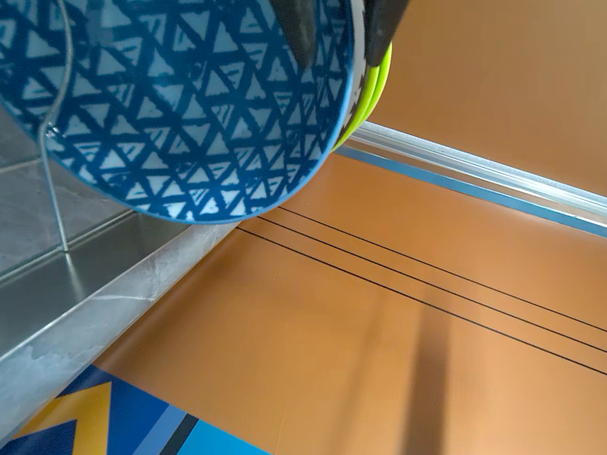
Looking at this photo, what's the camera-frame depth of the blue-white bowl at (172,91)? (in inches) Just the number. 5.7
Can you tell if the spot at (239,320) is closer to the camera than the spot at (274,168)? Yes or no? No.
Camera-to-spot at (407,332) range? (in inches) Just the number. 12.9
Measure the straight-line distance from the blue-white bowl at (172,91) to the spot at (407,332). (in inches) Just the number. 11.7
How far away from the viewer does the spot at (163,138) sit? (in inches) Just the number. 5.8
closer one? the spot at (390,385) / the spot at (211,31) spot at (211,31)
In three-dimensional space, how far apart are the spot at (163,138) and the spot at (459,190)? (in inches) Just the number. 22.8
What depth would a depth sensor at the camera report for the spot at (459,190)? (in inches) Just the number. 23.3
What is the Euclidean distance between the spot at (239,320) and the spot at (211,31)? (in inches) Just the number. 9.6
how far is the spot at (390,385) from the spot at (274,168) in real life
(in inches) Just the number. 9.2
